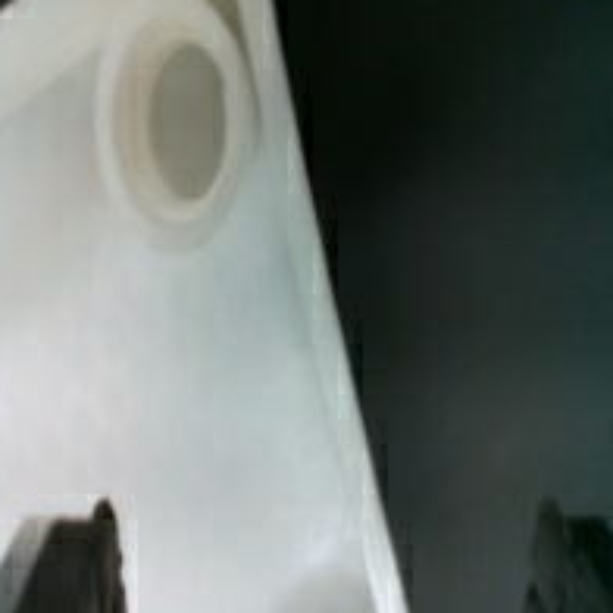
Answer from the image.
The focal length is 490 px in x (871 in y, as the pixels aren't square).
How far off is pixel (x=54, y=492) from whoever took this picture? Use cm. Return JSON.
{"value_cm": 14.8}
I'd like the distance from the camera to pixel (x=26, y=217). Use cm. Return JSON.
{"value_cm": 13.7}
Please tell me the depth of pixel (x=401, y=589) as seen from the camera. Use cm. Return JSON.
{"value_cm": 15.5}
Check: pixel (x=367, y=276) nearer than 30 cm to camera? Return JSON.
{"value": true}
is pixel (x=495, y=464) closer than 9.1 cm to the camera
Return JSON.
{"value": false}
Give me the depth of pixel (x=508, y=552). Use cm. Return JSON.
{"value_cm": 15.5}
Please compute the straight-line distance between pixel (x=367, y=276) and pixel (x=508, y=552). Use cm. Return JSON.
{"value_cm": 6.6}
